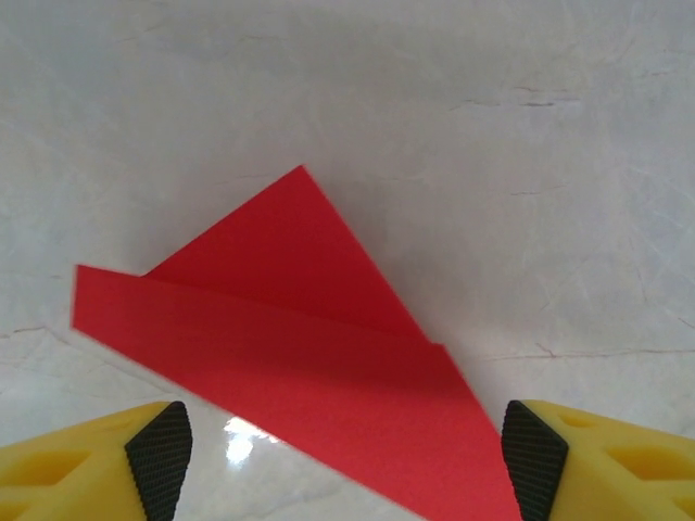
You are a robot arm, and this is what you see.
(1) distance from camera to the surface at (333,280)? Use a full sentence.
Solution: From where the picture was taken, the surface at (333,280) is about 127 mm away.
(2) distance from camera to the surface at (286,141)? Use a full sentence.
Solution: From where the picture was taken, the surface at (286,141) is about 132 mm away.
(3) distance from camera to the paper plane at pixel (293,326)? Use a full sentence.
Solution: From where the picture was taken, the paper plane at pixel (293,326) is about 127 mm away.
